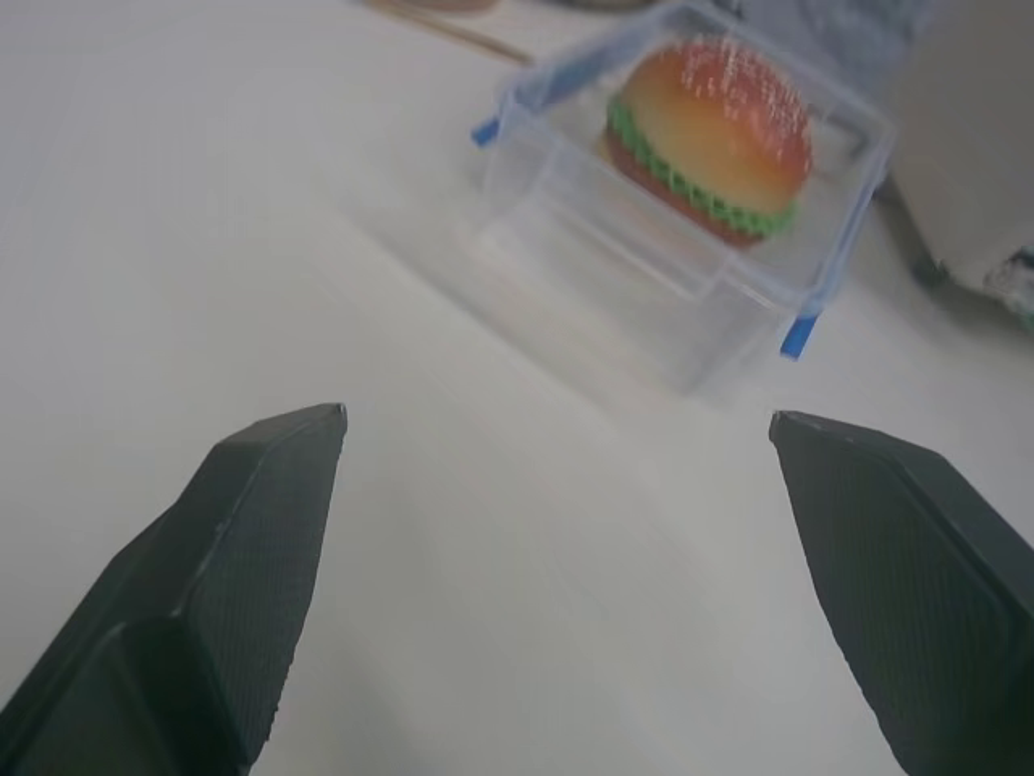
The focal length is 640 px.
> Looking at the picture, what's the actual width of the sesame-bun hamburger (centimeters)?
9.6
